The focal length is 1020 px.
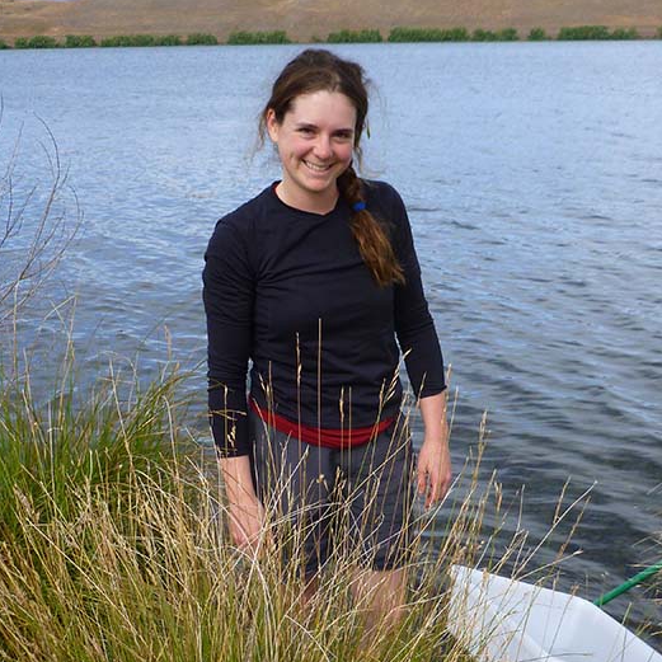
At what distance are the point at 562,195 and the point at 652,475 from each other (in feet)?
34.3

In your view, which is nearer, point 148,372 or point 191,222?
point 148,372

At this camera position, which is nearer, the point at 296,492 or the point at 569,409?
the point at 296,492

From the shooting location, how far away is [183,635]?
2222 millimetres

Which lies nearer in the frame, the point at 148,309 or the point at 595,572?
the point at 595,572

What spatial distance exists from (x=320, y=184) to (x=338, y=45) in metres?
63.5

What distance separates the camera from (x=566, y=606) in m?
3.65

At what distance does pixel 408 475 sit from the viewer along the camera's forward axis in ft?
9.95

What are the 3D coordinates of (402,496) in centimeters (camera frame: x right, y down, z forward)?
(21, 49, 303)

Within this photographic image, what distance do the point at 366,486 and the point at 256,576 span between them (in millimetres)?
674

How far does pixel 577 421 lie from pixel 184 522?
518 cm

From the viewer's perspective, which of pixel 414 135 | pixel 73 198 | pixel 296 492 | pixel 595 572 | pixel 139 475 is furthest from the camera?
pixel 414 135

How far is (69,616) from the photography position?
2583 millimetres

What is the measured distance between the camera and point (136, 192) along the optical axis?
16.8 meters

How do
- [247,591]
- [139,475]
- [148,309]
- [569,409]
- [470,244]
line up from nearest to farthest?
[247,591] → [139,475] → [569,409] → [148,309] → [470,244]

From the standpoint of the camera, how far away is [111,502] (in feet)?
11.6

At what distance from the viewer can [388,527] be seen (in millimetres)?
2983

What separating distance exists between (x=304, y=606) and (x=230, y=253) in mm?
971

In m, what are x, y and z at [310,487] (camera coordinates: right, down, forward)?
(-0.06, 0.45, 2.91)

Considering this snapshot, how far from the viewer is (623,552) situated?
522 centimetres

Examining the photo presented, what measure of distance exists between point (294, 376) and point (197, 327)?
678 cm

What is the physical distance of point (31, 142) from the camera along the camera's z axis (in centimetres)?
2137

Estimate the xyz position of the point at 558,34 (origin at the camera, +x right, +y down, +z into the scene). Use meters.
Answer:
(17.44, -22.66, 78.94)
